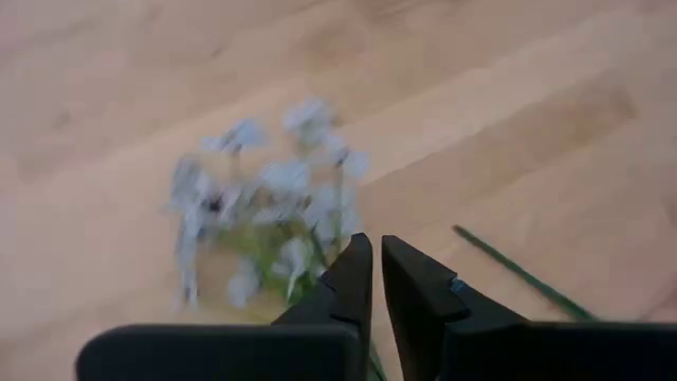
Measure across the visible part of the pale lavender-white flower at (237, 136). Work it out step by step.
Physical size ≈ 4.5 cm
Endpoints: (201, 145), (263, 130)
Size in the image = √((263 − 201)² + (145 − 130)²) = 64 px
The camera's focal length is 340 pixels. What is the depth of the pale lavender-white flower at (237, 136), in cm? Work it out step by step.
Distance = focal length × physical size / size in the image = 340 × 4.5 / 64 = 23.9 cm
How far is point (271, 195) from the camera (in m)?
0.25
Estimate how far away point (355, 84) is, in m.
0.27
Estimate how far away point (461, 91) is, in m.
0.28
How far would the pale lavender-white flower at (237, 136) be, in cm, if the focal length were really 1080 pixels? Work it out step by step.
Distance = focal length × physical size / size in the image = 1080 × 4.5 / 64 = 75.9 cm
